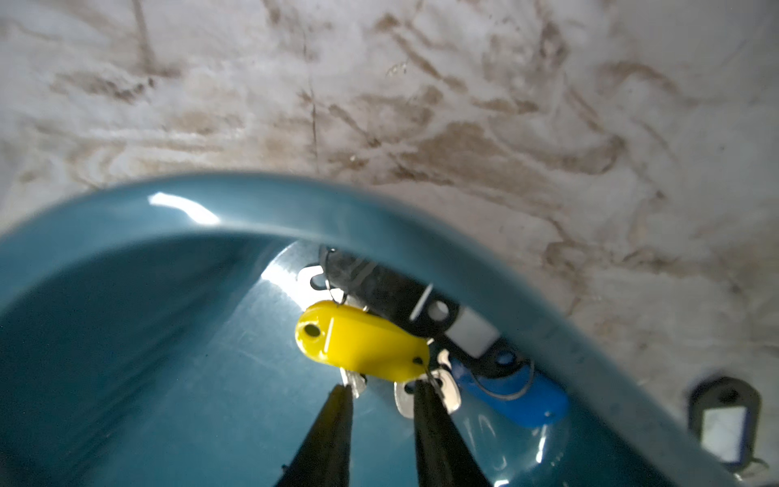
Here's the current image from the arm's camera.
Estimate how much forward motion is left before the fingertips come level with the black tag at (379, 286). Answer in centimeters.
about 1.0 cm

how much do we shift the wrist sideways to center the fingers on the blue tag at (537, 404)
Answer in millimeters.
56 mm right

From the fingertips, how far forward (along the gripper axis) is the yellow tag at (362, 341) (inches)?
about 0.3 in

